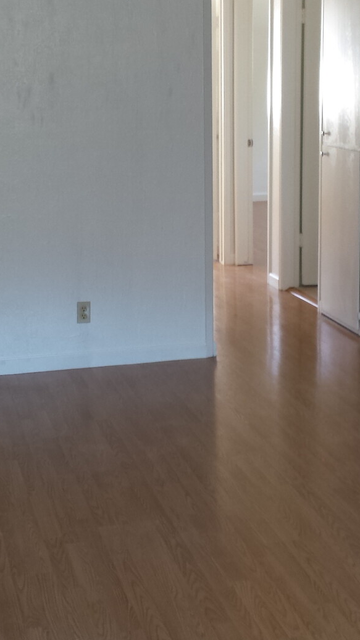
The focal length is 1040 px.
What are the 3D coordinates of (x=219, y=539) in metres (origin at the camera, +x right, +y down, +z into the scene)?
(0.13, 0.74, 3.54)

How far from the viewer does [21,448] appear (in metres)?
4.44

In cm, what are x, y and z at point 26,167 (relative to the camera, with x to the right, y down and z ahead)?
(-77, -77, 523)

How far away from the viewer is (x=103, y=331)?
5520 mm

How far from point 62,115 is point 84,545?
248 cm

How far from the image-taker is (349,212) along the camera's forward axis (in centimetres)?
600

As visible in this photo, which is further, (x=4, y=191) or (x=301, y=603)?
(x=4, y=191)

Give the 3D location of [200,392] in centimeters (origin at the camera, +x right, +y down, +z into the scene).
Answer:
(10, 35, 510)

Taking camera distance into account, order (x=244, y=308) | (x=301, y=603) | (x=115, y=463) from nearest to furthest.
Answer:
1. (x=301, y=603)
2. (x=115, y=463)
3. (x=244, y=308)

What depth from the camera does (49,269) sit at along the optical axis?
17.6 ft

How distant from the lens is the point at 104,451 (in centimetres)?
439

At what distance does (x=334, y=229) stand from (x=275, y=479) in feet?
8.37

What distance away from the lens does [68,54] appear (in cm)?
516

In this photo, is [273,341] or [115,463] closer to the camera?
[115,463]

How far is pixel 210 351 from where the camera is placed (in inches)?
224

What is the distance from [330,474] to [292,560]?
0.75m

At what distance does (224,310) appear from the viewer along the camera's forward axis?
22.0ft

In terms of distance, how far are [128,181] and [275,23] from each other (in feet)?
7.17

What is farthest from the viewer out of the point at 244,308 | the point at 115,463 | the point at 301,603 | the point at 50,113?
the point at 244,308

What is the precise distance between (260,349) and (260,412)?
106cm

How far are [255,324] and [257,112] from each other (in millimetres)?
5894

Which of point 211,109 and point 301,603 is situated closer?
point 301,603

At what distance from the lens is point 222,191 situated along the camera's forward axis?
8078mm
